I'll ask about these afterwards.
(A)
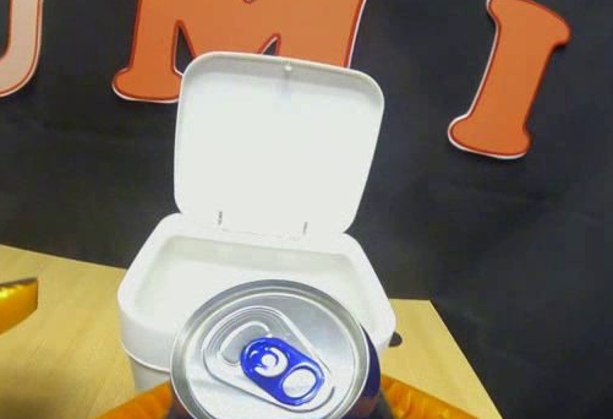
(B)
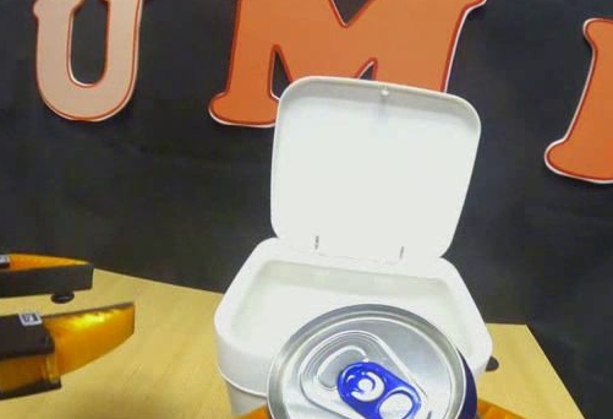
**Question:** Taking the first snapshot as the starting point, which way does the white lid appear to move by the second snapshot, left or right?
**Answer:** Right

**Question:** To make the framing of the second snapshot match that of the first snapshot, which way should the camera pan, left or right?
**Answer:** Right

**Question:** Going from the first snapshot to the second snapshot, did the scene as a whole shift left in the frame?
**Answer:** No

